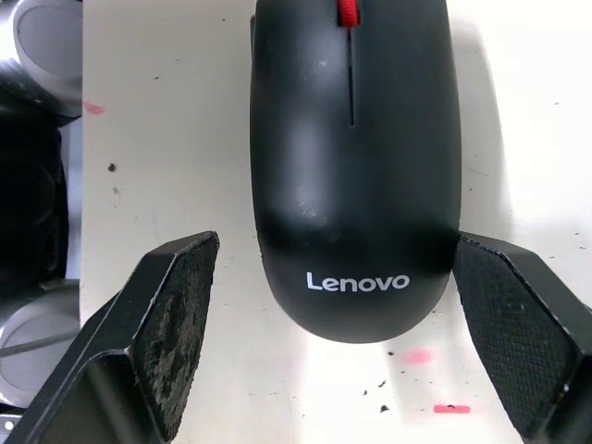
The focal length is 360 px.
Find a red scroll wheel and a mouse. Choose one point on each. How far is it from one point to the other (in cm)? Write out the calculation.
Red scroll wheel: at (348, 14), depth ≈ 9.2 cm
Mouse: at (356, 170), depth ≈ 9.1 cm
Gap across the image ≈ 4.1 cm
Depth gap = 9.2 - 9.1 = 0.1 cm
Straight-line distance = sqrt(gap across the image^2 + depth gap^2) = sqrt(4.1^2 + 0.1^2) = 4.1 cm
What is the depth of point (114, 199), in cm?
13.7
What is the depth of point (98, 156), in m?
0.14
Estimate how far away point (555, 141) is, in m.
0.11
